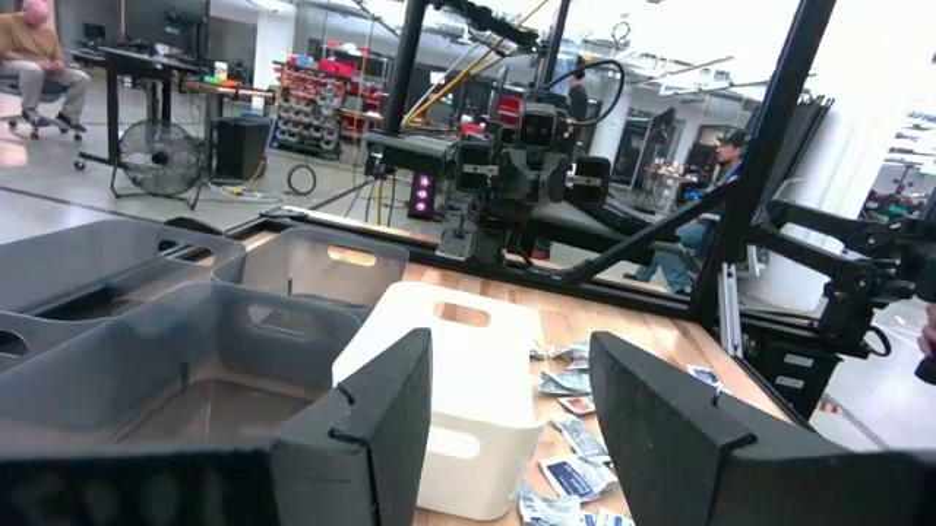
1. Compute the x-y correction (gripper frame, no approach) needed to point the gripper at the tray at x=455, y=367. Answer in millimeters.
Shift 24 millimeters left and 150 millimeters down.
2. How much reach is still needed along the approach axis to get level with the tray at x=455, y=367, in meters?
The tray at x=455, y=367: 0.235 meters.
